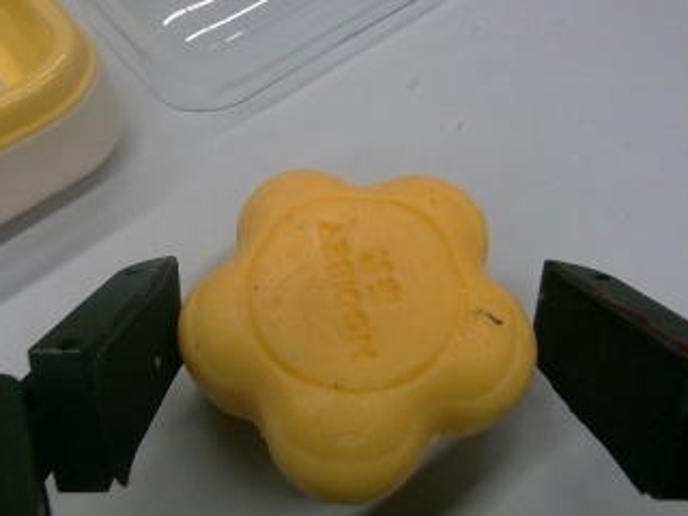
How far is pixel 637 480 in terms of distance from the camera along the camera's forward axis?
7.2 centimetres

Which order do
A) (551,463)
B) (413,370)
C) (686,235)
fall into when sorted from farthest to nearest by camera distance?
1. (686,235)
2. (551,463)
3. (413,370)

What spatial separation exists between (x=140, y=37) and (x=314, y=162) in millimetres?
87

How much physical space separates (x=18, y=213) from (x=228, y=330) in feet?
0.269

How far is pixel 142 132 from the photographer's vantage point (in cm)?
14.3

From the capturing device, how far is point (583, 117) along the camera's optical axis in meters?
0.147

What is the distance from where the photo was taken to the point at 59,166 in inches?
4.57

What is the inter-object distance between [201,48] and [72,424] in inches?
5.54

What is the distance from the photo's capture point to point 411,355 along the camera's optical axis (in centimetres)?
7.6

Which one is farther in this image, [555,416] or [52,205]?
[52,205]

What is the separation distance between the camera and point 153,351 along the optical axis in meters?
0.075

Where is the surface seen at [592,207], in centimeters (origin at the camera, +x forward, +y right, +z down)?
(13.2, 6.8, -1.4)

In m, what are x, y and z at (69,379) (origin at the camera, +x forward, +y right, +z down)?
(0.059, -0.036, 0.016)

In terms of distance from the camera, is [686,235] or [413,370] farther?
[686,235]

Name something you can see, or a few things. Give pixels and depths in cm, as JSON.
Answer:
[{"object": "flower-shaped yellow soap", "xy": [357, 327], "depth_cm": 7.8}]

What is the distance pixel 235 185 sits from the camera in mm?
134

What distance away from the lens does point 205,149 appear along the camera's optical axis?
5.52 inches

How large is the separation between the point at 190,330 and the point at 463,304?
48 millimetres
